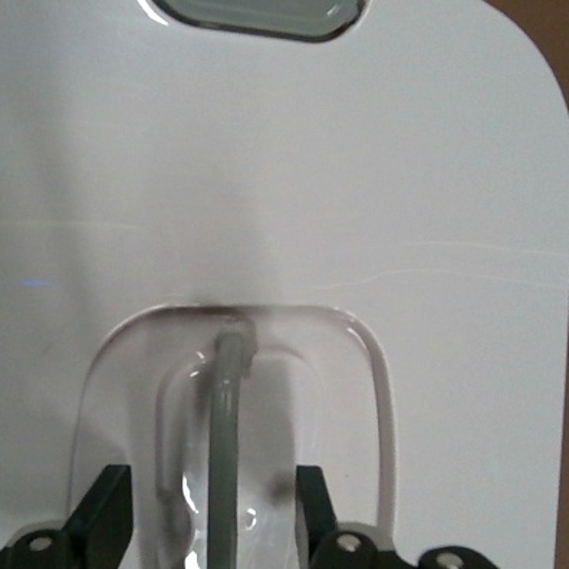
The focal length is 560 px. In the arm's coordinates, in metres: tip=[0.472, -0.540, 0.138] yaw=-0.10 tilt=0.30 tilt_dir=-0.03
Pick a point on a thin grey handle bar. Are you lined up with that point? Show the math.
Thin grey handle bar: pixel (226, 441)
Spot straight below the gripper: (209, 514)
Gap right in the image ≈ 0.003 m
Gap up in the image ≈ 0.024 m
Image right, in the arm's axes = (cos(yaw), sin(yaw)) = (cos(-0.10), sin(-0.10)) = (0.995, -0.100)
Image up, in the arm's axes = (-sin(yaw), cos(yaw)) = (0.100, 0.995)
Move = gap right × image right + gap up × image up = 0.003 × (0.995, -0.100) + 0.024 × (0.100, 0.995) = (0.005, 0.024) m
Goal = tip + move = (0.472, -0.540) + (0.005, 0.024) = (0.477, -0.516) m
Length of the move = √(0.005² + 0.024²) = 0.025 m
Lined up (within 0.02 m)? 0.025 ≥ 0.02, so no
